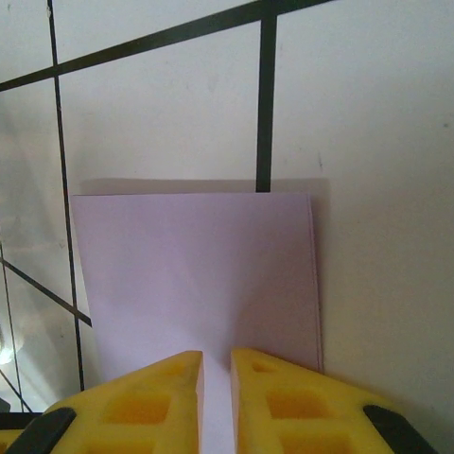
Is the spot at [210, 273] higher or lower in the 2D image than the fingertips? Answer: higher
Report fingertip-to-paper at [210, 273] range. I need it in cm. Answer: 2.4 cm
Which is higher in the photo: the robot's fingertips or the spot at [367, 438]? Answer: the robot's fingertips
